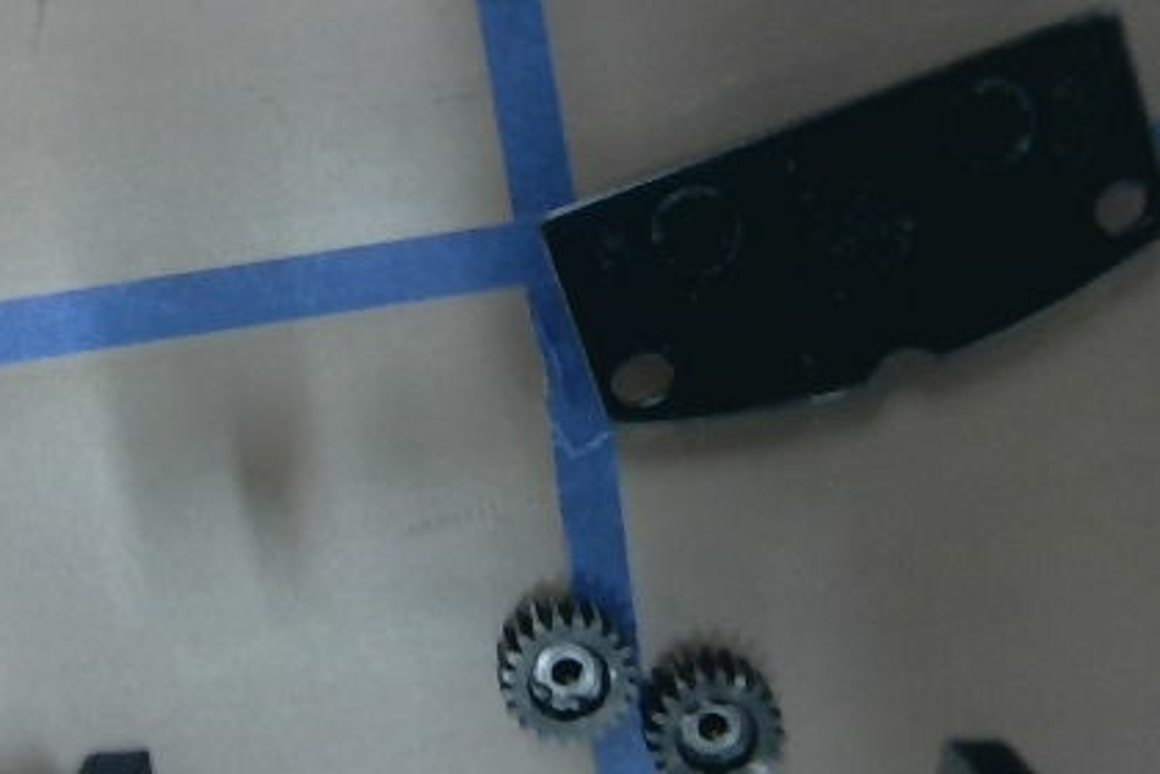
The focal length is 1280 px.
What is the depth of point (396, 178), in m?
0.200
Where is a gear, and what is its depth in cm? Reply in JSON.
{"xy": [570, 670], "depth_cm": 20.7}
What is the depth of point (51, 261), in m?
0.202
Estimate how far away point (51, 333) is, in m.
0.204
